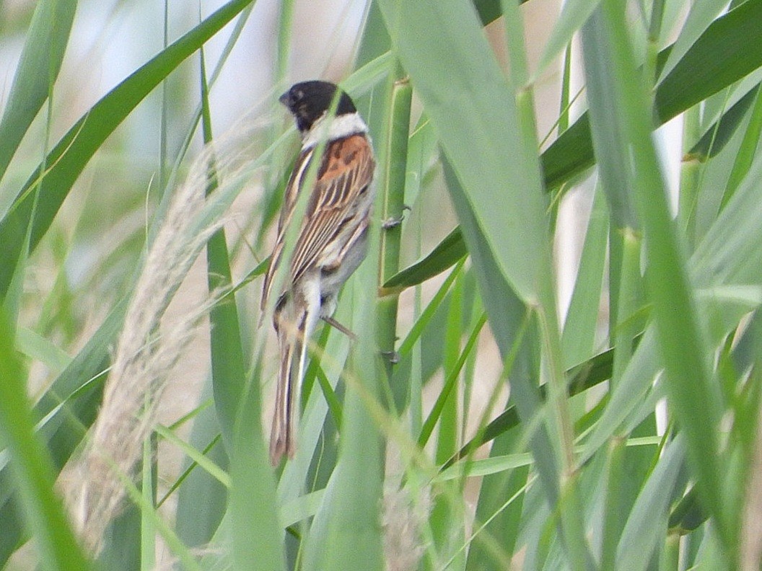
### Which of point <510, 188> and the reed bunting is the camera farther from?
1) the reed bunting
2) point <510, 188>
1

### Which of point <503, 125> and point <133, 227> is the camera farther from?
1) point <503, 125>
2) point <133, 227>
2

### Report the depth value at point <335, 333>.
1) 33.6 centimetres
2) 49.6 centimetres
2

